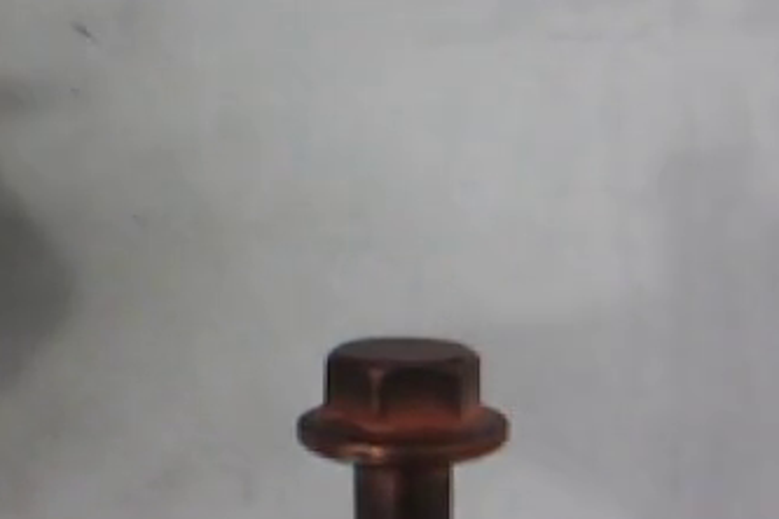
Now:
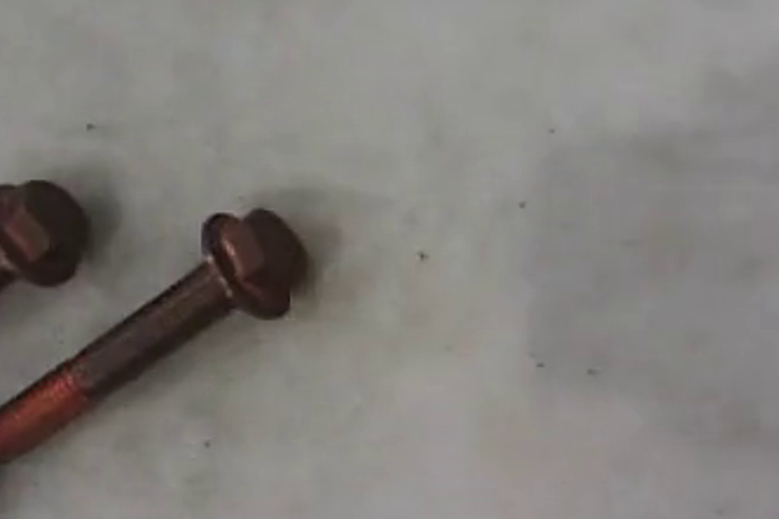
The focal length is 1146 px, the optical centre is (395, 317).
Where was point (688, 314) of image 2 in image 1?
[121, 258]
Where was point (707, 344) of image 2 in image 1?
[131, 276]
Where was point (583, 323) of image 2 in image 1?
[58, 269]
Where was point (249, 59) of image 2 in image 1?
out of view
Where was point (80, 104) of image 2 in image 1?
out of view
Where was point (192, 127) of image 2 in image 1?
out of view
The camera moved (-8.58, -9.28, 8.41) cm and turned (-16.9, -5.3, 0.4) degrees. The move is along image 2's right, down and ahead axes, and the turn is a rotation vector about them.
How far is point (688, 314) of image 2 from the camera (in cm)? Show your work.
Same point in image 1: (121, 258)
Lens distortion: small
Corrected for the turn = (121, 258) rotated by (16.9, 5.3, -0.4) degrees = (217, -91)
Shift in x = 217 - 688 = -471 px
Pixels from centre = 217 - 395 = -178 px
Depth = (focal length * move right - pixels from centre * move ahead) / shift = (1146 * (-8.58) - (-178) * 8.41) / (-471) = (-9832.68 - (-1496.98)) / (-471) = -8335.7 / (-471) = 17.7 cm
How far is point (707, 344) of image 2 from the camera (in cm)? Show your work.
Same point in image 1: (131, 276)
Lens distortion: small
Corrected for the turn = (131, 276) rotated by (16.9, 5.3, -0.4) degrees = (228, -71)
Shift in x = 228 - 707 = -479 px
Pixels from centre = 228 - 395 = -167 px
Depth = (focal length * move right - pixels from centre * move ahead) / shift = (1146 * (-8.58) - (-167) * 8.41) / (-479) = (-9832.68 - (-1404.47)) / (-479) = -8428.21 / (-479) = 17.6 cm
